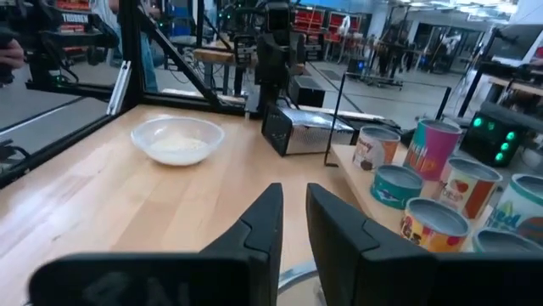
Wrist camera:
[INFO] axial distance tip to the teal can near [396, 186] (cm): 21.8
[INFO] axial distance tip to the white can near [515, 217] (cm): 13.9
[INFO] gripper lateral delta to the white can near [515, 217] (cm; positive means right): 23.6
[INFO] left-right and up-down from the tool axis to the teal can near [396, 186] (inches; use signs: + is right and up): (6.0, -4.3)
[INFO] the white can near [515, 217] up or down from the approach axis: down
